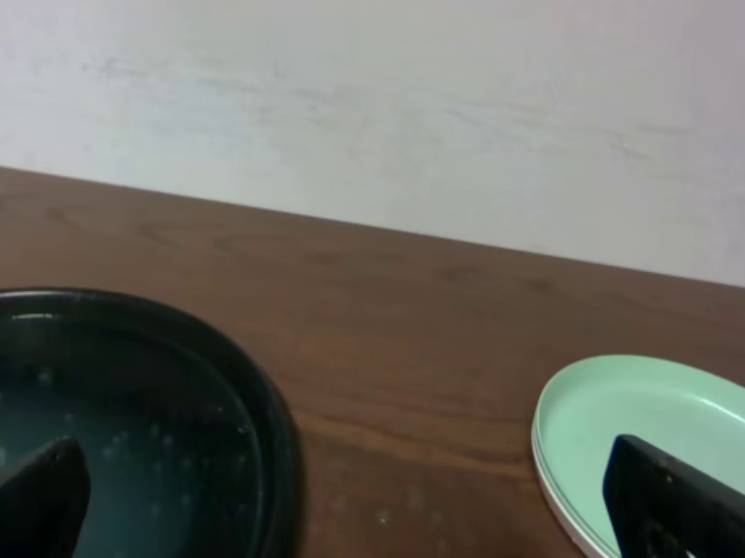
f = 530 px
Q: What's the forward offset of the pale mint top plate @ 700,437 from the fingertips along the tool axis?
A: Approximately 19.5 cm
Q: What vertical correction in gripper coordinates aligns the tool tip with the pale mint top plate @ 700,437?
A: 15.5 cm down
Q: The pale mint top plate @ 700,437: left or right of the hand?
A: Right
